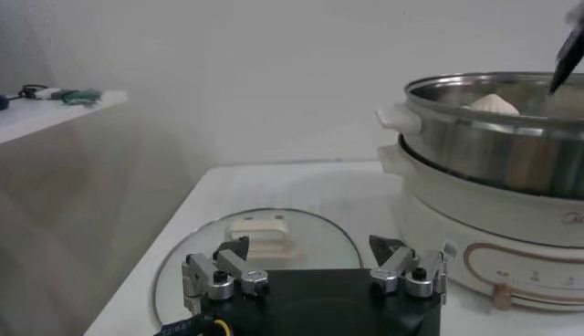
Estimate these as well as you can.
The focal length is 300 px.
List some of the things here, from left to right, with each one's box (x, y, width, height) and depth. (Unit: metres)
1. white shelf: [0, 91, 128, 52]; 0.423 m
2. glass pot lid: [153, 208, 208, 116]; 0.404 m
3. metal steamer pot: [377, 72, 207, 128]; 0.260 m
4. white electric cooker: [379, 142, 205, 168]; 0.305 m

